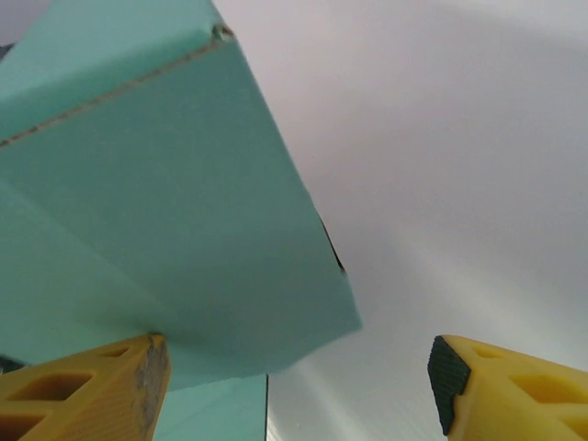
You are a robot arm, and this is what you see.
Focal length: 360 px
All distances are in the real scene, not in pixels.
The estimated distance from point (x=271, y=265) to point (x=305, y=409) is 7.7 inches.
In this image, the depth of point (x=545, y=147) is roughly 9.3 inches.
The scene depth at point (x=348, y=62) is 13.6 inches.
Point (x=545, y=147) and point (x=510, y=35) are 4.1 inches apart.
